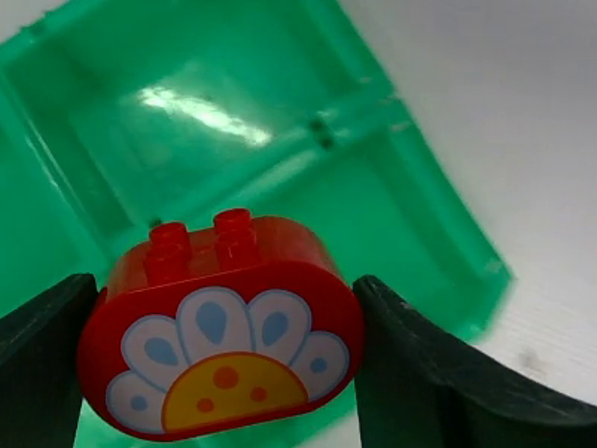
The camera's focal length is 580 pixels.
Is the spot at pixel [535, 168] or the spot at pixel [230, 182] the nearer one?

The spot at pixel [230, 182]

Please compute the straight-line distance between the spot at pixel [535, 168] and the spot at pixel [32, 319]. [mm]

323 millimetres

What depth would a depth sensor at the camera report for the spot at pixel [69, 268] in mm?

338 millimetres

